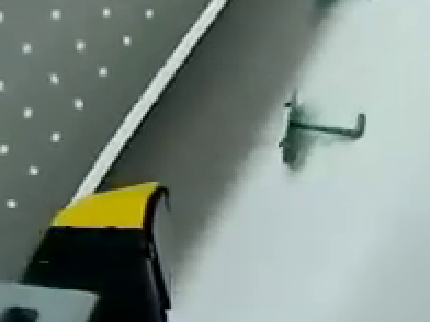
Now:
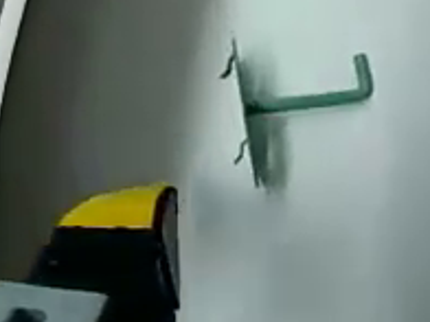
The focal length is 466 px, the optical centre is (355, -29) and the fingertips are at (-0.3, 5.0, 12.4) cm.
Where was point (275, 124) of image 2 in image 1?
[306, 140]
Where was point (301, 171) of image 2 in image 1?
[317, 177]
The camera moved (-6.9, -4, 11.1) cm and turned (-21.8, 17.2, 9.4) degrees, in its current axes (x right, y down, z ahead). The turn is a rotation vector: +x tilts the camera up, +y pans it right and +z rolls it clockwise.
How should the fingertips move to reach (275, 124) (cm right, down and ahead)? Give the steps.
Match in image 1: (306, 140)
Lens distortion: noticeable, but triangulation still works here
Corrected for the turn = (306, 140) rotated by (21.8, -17.2, -9.4) degrees = (178, -22)
Disparity in y = -22 - 124 = -146 px
Pixels from centre = -22 - (-29) = 7 px
Depth = (focal length * move down - pixels from centre * move ahead) / disparity = (466 * (-4) - 7 * 11.1) / (-146) = (-1864 - 77.7) / (-146) = -1941.7 / (-146) = 13.3 cm
Right of the camera: about -2.4 cm
Down from the camera: about 4.6 cm
From the fingertips = (right, down, depth) - fingertips = (-2.4, 4.6, 13.3) - (-0.3, 5.0, 12.4) = (-2.1, -0.4, 0.9) cm
Would closing now pinch that exact spot? maybe
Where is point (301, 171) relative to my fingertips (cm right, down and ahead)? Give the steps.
Match in image 1: (317, 177)
Lens distortion: noticeable, but triangulation still works here
Corrected for the turn = (317, 177) rotated by (21.8, -17.2, -9.4) degrees = (198, 8)
Disparity in y = 8 - 171 = -163 px
Pixels from centre = 8 - (-29) = 37 px
Depth = (focal length * move down - pixels from centre * move ahead) / disparity = (466 * (-4) - 37 * 11.1) / (-163) = (-1864 - 410.7) / (-163) = -2274.7 / (-163) = 14.0 cm
Right of the camera: about -1.7 cm
Down from the camera: about 6.4 cm
From the fingertips = (right, down, depth) - fingertips = (-1.7, 6.4, 14.0) - (-0.3, 5.0, 12.4) = (-1.4, 1.4, 1.6) cm
Would closing now pinch that exact spot? maybe
